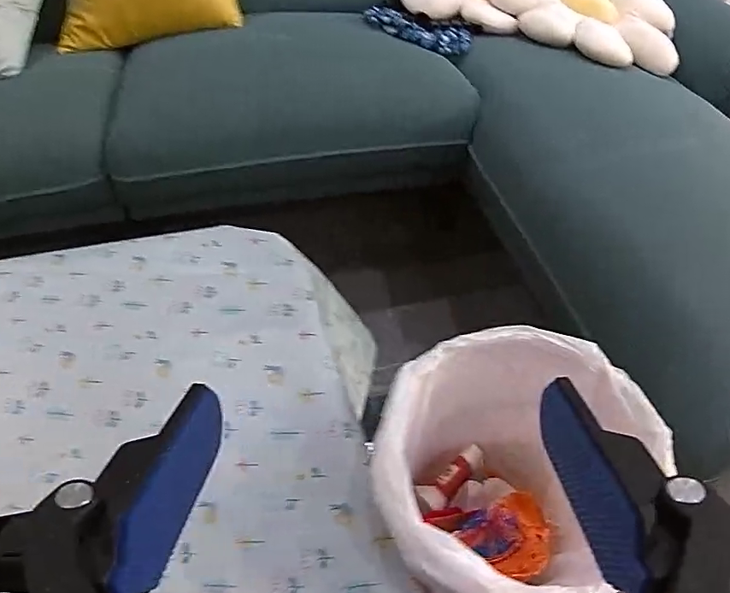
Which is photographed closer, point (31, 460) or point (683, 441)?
point (31, 460)

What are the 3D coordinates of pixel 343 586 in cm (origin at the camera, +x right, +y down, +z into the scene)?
(-1.6, 20.4, 33.0)

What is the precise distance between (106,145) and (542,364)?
2.520 feet

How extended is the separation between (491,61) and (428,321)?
575mm

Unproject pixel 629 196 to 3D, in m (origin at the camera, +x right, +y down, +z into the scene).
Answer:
(0.410, -0.149, 0.732)

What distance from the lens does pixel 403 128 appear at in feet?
3.05

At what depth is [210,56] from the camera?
0.93 m

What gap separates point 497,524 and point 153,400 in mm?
344

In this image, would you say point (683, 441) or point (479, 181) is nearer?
point (683, 441)

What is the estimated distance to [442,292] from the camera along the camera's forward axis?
1.14 metres

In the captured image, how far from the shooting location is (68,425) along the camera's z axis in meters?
0.39

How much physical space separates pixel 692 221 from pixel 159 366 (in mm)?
752

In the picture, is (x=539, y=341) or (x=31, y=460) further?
(x=539, y=341)

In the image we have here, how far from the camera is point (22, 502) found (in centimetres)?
33.2

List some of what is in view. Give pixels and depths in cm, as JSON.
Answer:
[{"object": "table", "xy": [34, 374], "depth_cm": 41.2}, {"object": "orange wrapper", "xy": [517, 531], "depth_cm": 47.3}, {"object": "white bag", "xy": [510, 374], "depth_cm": 48.9}, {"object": "teal corner sofa", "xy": [291, 100], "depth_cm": 87.8}]

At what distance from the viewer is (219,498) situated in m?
0.37

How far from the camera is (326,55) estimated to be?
3.138ft

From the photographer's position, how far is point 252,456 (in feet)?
1.29
